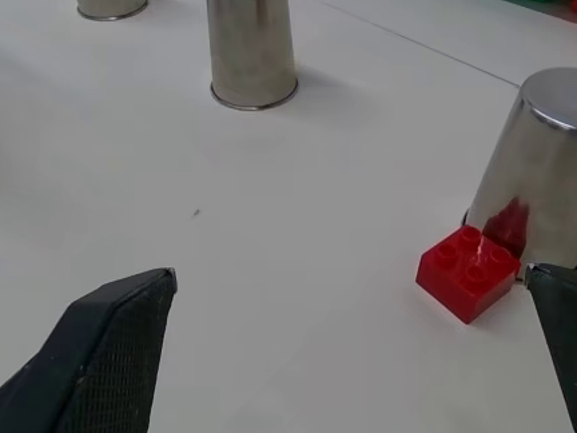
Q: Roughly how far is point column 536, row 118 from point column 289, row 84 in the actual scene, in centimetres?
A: about 17.7cm
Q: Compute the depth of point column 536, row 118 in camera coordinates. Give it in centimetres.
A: about 18.9cm
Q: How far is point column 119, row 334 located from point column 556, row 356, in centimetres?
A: about 7.4cm
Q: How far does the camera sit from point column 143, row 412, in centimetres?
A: about 8.3cm
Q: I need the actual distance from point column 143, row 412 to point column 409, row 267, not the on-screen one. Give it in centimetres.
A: about 17.7cm
